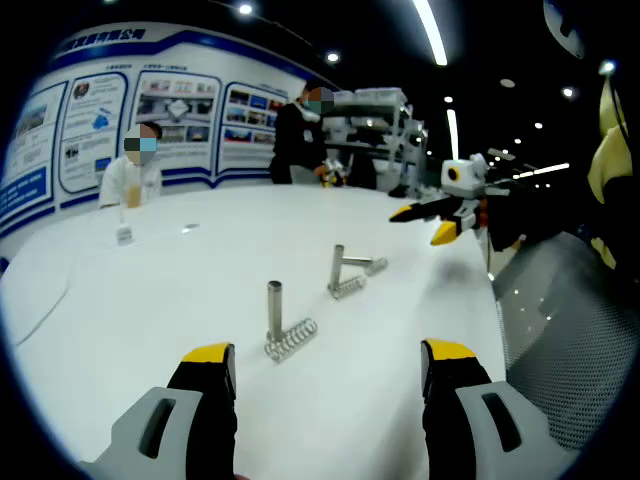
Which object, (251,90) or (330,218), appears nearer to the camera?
(330,218)

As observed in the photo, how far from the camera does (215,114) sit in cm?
169.5

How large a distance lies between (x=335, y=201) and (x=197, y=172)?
1726 millimetres

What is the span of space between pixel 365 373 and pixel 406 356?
0.046 metres

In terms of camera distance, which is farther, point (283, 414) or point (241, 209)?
point (241, 209)

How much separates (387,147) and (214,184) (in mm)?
1956

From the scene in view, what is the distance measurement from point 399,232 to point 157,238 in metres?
0.595

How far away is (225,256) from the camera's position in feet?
1.014

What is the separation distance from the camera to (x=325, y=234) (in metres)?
0.468

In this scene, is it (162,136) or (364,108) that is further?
(364,108)

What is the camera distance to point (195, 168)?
1.781 metres

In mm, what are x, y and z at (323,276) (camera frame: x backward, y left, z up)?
(-293, 2, -43)

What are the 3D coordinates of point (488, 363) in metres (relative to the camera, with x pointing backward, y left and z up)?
(-0.144, -0.169, -0.122)

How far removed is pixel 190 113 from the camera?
1.474 meters

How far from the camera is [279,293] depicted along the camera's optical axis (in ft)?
0.505

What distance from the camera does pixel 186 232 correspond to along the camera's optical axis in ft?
1.258

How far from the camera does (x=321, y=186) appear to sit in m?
1.508

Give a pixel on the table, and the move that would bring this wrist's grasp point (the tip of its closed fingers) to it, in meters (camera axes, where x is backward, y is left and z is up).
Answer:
(290, 225), offset (-0.386, 0.085, 0.106)
